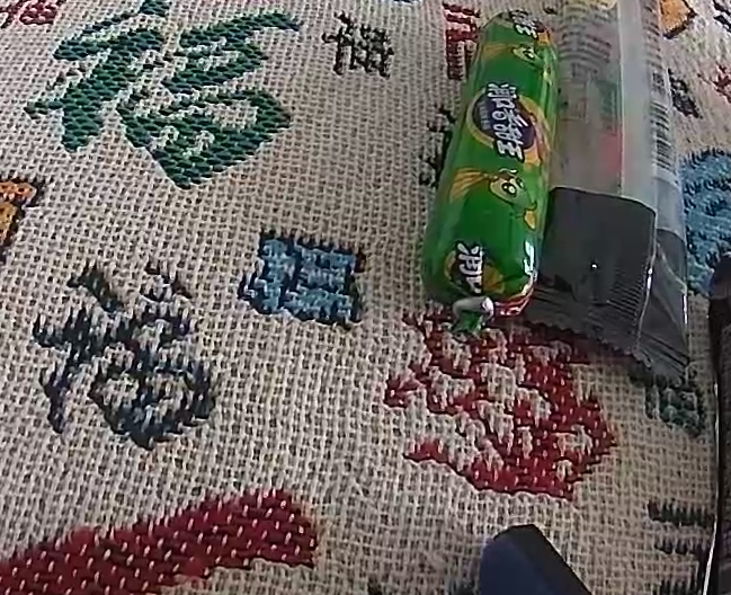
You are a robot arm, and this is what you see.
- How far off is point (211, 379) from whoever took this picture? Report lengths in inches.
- Its depth is about 4.8 inches.
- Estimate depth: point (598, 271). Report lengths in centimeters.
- It's about 14.2 centimeters away.
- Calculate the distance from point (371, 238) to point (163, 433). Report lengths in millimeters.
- 60 millimeters or so.
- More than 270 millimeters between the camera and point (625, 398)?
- No
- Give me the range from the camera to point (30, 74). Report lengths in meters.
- Roughly 0.152 meters from the viewpoint.
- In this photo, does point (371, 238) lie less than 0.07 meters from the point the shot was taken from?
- No
